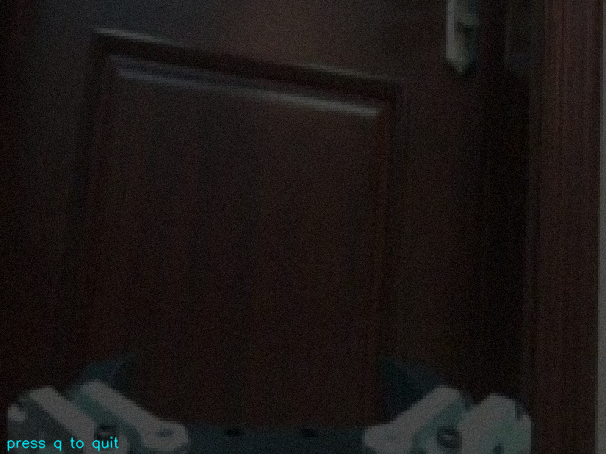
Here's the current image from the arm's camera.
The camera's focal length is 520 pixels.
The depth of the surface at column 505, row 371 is 66 cm.
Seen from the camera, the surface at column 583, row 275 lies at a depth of 62 cm.
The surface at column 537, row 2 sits 67 cm from the camera.
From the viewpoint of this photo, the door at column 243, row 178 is 68 cm away.
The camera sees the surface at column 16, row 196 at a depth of 62 cm.
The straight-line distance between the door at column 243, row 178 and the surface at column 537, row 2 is 40 cm.
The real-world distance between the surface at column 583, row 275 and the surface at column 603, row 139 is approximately 14 cm.
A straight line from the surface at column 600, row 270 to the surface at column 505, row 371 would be 13 cm long.
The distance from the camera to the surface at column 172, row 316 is 65 cm.
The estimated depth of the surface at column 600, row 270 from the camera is 62 cm.
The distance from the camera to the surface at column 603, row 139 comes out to 66 cm.
